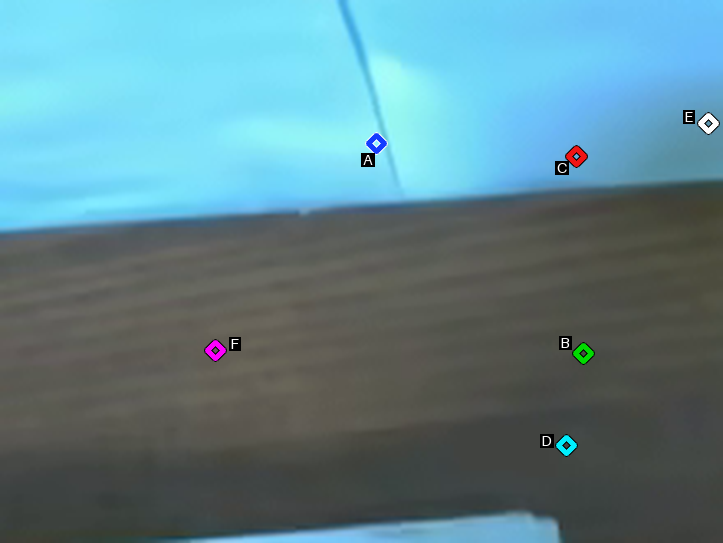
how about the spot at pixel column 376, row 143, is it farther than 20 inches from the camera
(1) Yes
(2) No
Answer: (2) No
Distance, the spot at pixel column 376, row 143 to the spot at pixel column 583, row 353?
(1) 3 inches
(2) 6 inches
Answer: (1) 3 inches
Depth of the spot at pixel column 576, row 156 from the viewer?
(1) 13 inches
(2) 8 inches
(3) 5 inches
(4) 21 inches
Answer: (1) 13 inches
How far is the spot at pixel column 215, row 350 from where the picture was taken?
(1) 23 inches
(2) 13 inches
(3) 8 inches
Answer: (2) 13 inches
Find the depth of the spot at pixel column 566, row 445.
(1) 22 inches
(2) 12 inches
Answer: (2) 12 inches
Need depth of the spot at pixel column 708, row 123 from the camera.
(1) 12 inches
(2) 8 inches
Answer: (1) 12 inches
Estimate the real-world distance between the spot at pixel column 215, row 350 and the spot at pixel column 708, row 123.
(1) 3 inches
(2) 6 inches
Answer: (2) 6 inches
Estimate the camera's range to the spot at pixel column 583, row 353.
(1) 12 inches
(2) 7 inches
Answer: (1) 12 inches
